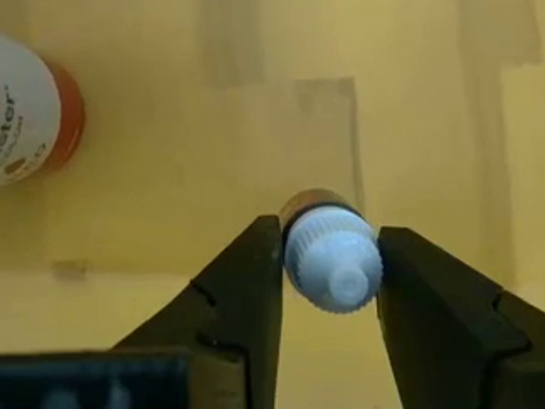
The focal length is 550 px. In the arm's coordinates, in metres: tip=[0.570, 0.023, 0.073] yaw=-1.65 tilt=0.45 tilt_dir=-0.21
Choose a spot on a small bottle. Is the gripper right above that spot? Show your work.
Small bottle: pixel (332, 249)
Where the gripper would land: (336, 243)
Offset right in the image ≈ -0.005 m
Offset up in the image ≈ 0.001 m
Image right, in the arm's axes = (cos(yaw), sin(yaw)) = (cos(-1.65), sin(-1.65)) = (-0.079, -0.997)
Image up, in the arm's axes = (-sin(yaw), cos(yaw)) = (0.997, -0.079)
Move = offset right * image right + offset up * image up = -0.005 * (-0.079, -0.997) + 0.001 * (0.997, -0.079) = (0.001, 0.005) m
Target = tip + move = (0.570, 0.023) + (0.001, 0.005) = (0.571, 0.028) m
Length of the move = sqrt(0.001^2 + 0.005^2) = 0.005 m
Lined up (within 0.02 m)? 0.005 < 0.02, so yes
